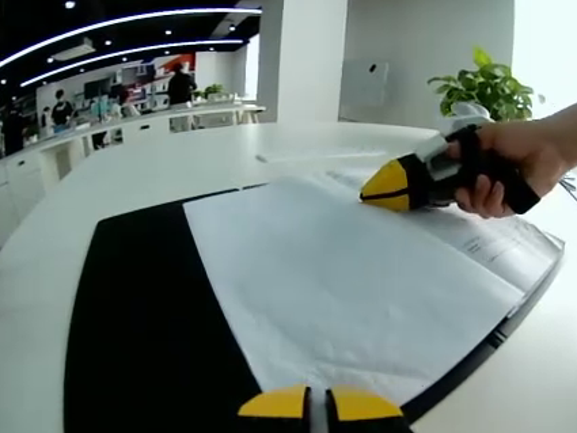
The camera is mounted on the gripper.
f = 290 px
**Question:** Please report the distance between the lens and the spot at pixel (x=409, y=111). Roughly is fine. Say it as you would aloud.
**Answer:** nine feet

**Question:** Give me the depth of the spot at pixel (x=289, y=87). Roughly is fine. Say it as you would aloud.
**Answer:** nine feet

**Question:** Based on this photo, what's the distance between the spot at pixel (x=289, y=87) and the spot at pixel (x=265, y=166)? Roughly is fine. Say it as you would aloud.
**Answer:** eight feet

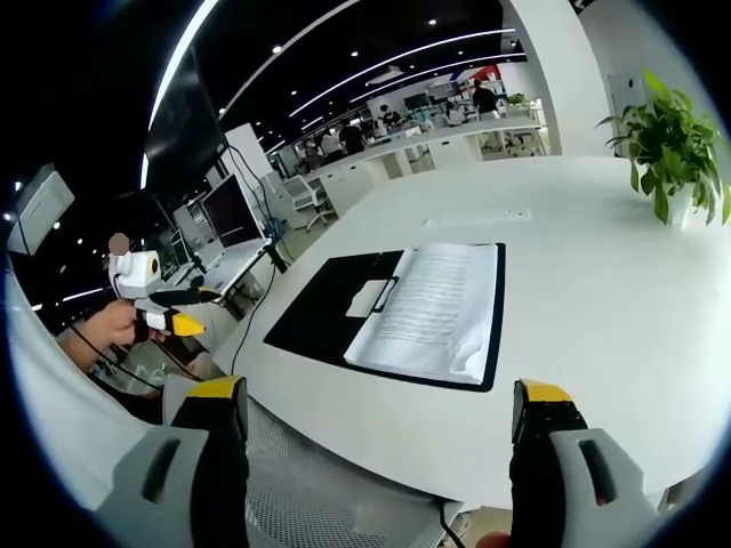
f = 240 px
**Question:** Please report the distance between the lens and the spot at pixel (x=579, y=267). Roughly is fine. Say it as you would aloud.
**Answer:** one foot

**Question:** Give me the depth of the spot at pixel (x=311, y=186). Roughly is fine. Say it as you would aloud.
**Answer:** eleven feet

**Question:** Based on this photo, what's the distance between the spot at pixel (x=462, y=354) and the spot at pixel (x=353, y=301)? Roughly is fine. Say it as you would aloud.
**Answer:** one foot

